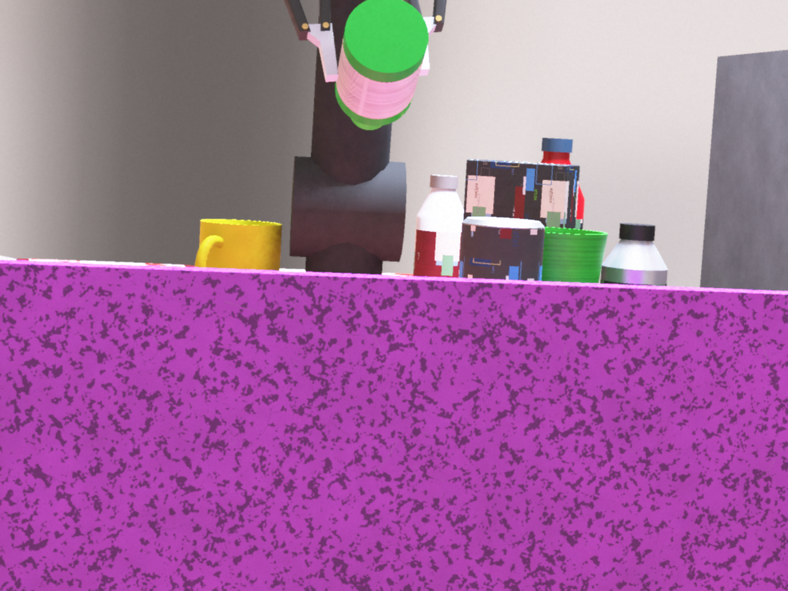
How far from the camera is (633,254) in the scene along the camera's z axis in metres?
1.348

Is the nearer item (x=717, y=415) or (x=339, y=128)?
(x=717, y=415)

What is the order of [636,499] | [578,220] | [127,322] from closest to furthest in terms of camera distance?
1. [127,322]
2. [636,499]
3. [578,220]

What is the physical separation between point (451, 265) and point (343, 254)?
24.7cm

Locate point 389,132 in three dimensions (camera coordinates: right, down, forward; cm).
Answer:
(-0.4, -15.0, 147.5)

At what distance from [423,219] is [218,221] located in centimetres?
24.6

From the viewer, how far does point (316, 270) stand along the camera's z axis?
4.853ft

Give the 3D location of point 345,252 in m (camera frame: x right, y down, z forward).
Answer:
(-0.044, -0.039, 1.468)

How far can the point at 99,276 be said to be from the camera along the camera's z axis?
83.5 cm

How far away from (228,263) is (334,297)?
0.644 metres

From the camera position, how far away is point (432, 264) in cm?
168.9

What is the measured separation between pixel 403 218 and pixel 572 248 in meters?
0.214

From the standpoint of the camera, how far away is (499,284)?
2.878ft

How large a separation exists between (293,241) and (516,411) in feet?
2.002

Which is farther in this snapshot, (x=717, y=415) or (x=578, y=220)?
(x=578, y=220)

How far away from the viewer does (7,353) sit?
0.830 m

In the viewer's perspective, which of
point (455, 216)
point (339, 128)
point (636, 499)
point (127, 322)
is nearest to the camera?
point (127, 322)

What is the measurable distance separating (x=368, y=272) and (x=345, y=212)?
6.4cm

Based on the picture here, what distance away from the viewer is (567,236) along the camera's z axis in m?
1.292

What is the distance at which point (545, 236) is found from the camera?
1.293 m

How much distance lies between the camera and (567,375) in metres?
0.891

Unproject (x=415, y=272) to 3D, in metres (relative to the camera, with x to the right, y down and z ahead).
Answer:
(0.023, -0.025, 1.706)

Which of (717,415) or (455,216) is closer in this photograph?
(717,415)
